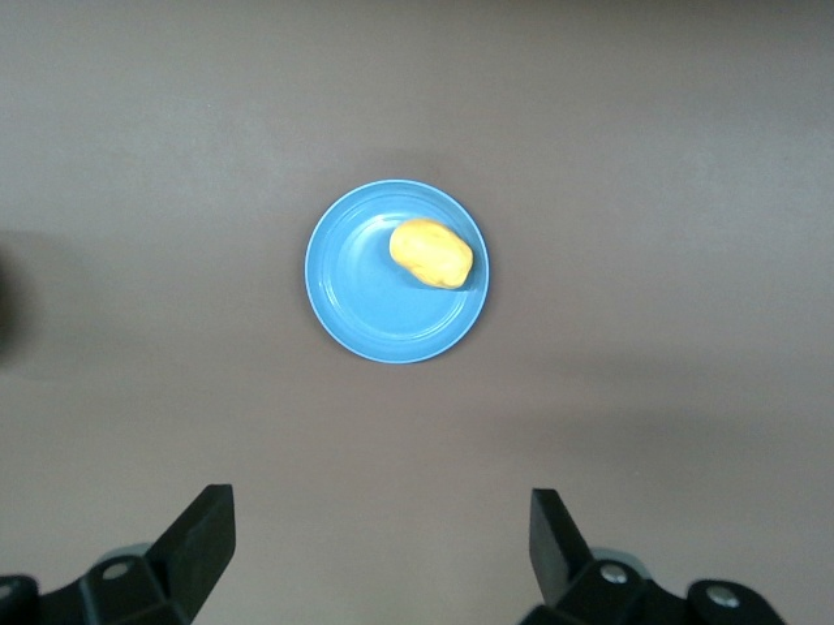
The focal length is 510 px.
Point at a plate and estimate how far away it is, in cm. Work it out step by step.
Pixel: (388, 318)
Edges: (305, 271), (488, 271)
Span in the image = 488 - 305 = 183 px
Physical span ~ 20.0 cm
Depth = focal length * physical span / span in the image = 510 * 20.0 / 183 = 55.7 cm
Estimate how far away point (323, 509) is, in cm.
61.4
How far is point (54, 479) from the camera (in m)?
0.621
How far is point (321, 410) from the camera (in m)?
0.597
